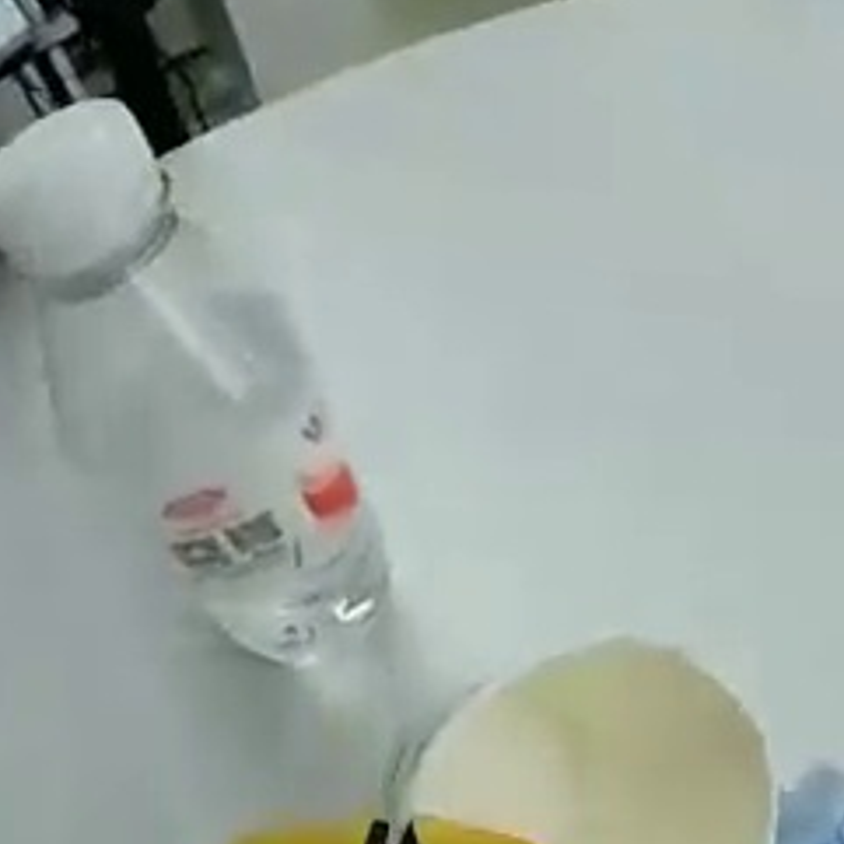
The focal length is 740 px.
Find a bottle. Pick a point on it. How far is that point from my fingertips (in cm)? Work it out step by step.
Where the fingertips would meet: at (446, 796), depth ~ 12.8 cm
Bottle: at (183, 386), depth ~ 13.2 cm
Forward = object depth - fingertip depth = 13.2 - 12.8 = 0.4 cm
Right of the fingertips ~ -4.8 cm
Down from the fingertips ~ -7.5 cm
Distance = sqrt(forward**2 + right**2 + down**2) = sqrt(0.4**2 + (-4.8)**2 + (-7.5)**2) = 8.9 cm
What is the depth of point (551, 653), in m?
0.222
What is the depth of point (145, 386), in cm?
13.0
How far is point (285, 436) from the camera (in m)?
0.148
